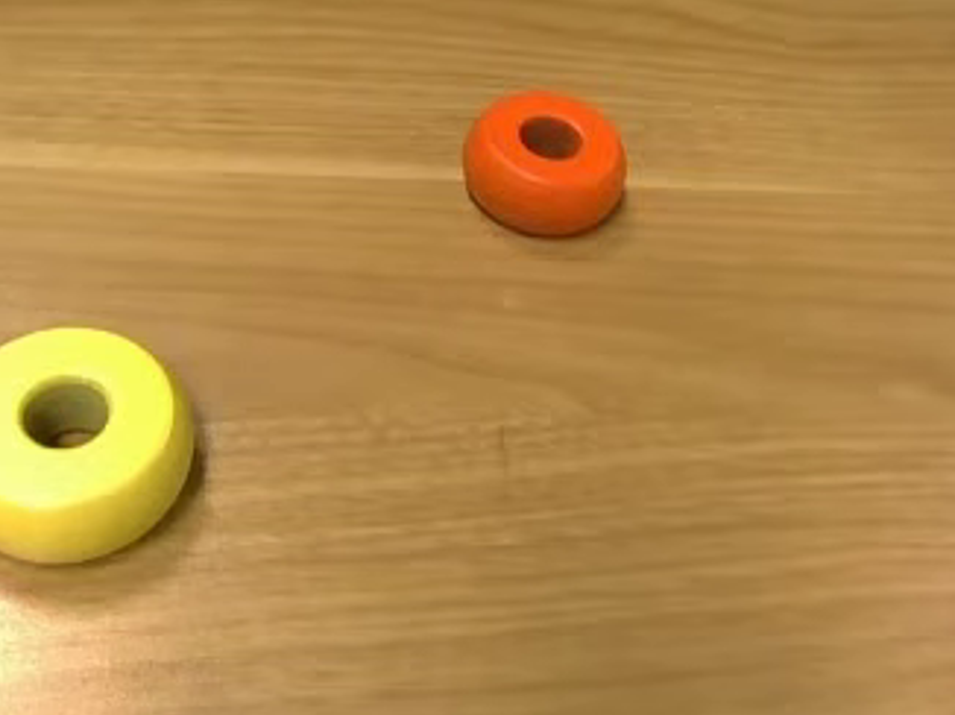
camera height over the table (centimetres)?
21.0 cm
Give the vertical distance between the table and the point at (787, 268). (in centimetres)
0.0 cm
